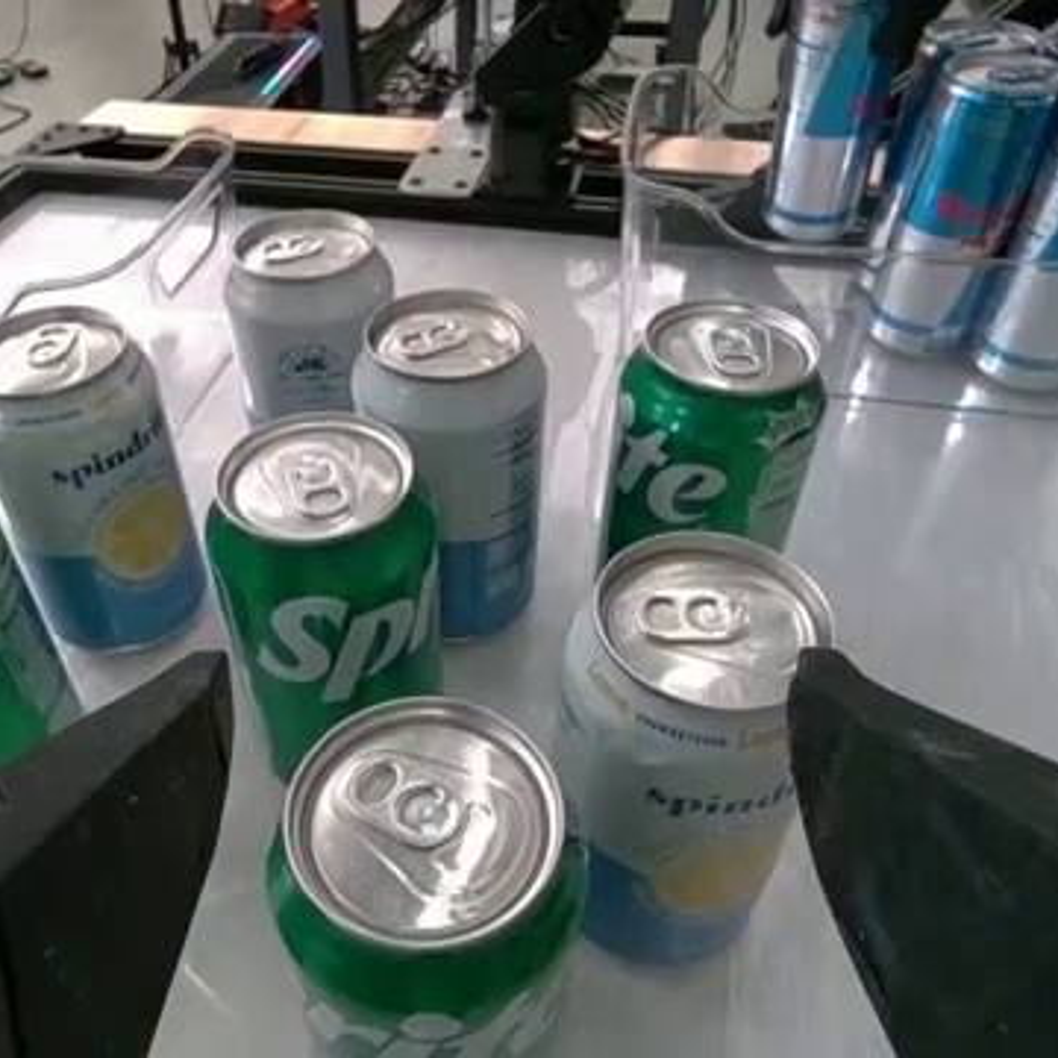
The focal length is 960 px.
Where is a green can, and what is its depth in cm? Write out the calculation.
Location: (421, 865)
Edge pixels: (268, 877), (586, 877)
Size in pixels = 586 - 268 = 318 px
Physical size ~ 6.3 cm
Depth = focal length * physical size / size in pixels = 960 * 6.3 / 318 = 19.0 cm
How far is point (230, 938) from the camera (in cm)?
29.7
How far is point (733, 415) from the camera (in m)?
0.288
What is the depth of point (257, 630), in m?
0.266
